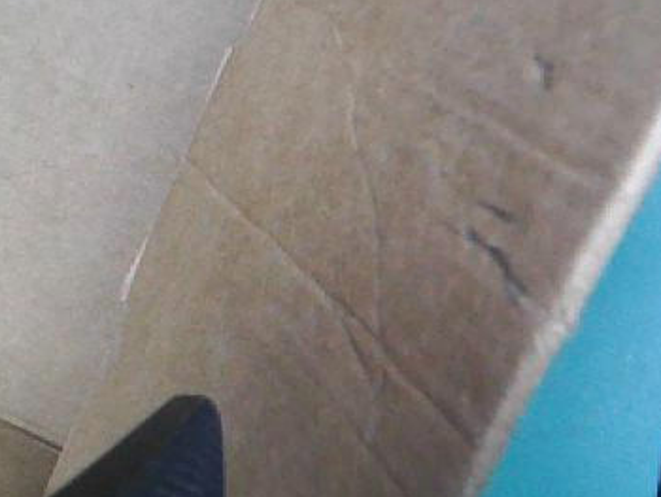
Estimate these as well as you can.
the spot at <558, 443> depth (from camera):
22.3 cm
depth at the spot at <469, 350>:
10.6 cm
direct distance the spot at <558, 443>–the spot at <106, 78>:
13.7 cm
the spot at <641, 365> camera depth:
21.6 cm
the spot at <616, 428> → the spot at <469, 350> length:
12.9 cm
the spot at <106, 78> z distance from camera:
22.3 cm
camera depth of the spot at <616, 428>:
22.0 cm
